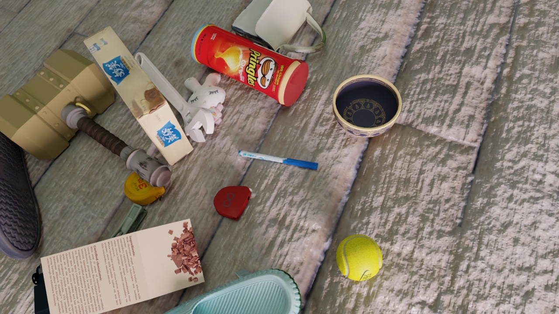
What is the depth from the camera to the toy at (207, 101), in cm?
75.2
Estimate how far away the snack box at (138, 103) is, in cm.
69.3
